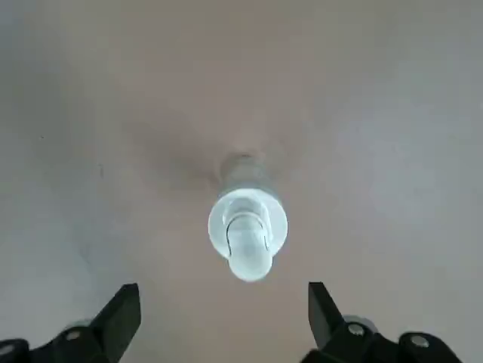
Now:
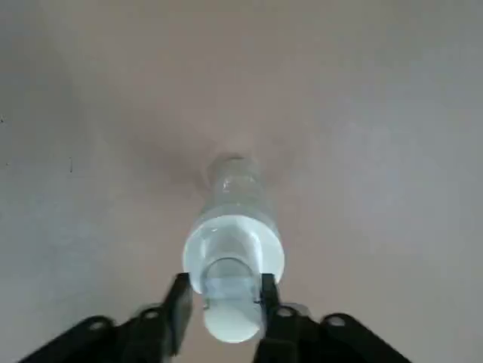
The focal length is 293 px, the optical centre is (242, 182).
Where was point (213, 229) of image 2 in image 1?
[230, 201]
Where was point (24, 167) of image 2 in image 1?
[59, 175]
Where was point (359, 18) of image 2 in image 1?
[343, 26]
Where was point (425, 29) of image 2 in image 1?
[401, 32]
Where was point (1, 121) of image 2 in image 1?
[40, 136]
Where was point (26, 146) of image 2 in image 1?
[60, 156]
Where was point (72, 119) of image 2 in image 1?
[99, 130]
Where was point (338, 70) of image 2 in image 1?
[328, 72]
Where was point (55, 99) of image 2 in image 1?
[84, 114]
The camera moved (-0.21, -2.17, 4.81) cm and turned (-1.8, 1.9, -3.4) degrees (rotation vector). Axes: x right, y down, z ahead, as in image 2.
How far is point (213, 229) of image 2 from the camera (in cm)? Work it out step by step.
In image 1: (230, 201)
Lens distortion: small
Without the rotation = (230, 201) rotated by (1.8, -1.9, 3.4) degrees = (219, 191)
Parallax in y = 191 - 229 = -38 px
Pixels from centre = 191 - 182 = 9 px
Depth = (focal length × move down - pixels from centre × move ahead) / parallax = (293 × (-2.17) - 9 × 4.81) / (-38) = (-635.81 - 43.29) / (-38) = -679.1 / (-38) = 17.9 cm
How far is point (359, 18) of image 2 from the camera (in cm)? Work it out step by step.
In image 1: (343, 26)
Lens distortion: small
Without the rotation = (343, 26) rotated by (1.8, -1.9, 3.4) degrees = (343, 22)
Parallax in x = 343 - 359 = -16 px
Pixels from centre = 343 - 242 = 101 px
Depth = (focal length × move right - pixels from centre × move ahead) / parallax = (293 × (-0.21) - 101 × 4.81) / (-16) = (-61.53 - 485.81) / (-16) = -547.34 / (-16) = 34.2 cm
